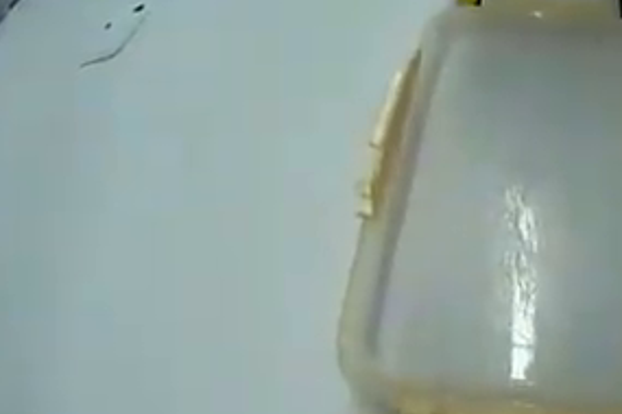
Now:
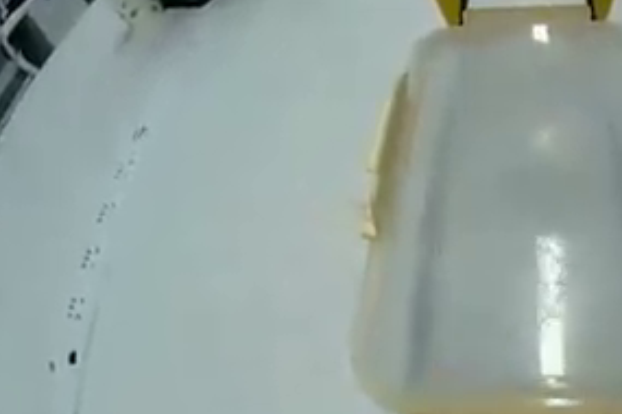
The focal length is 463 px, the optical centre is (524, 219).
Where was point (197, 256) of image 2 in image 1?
out of view
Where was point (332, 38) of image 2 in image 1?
out of view
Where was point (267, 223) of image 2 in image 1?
out of view
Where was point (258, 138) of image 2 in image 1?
out of view
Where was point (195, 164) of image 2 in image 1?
out of view
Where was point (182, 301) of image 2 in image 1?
out of view
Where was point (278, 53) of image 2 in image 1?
out of view
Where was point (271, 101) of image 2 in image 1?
out of view
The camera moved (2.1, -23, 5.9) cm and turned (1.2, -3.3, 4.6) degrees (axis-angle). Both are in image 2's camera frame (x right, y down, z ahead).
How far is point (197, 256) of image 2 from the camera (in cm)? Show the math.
Match in image 1: out of view, so can't triangulate
Depth ≈ 23.6 cm
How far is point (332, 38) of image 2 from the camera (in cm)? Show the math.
Match in image 1: out of view, so can't triangulate
Depth ≈ 33.2 cm
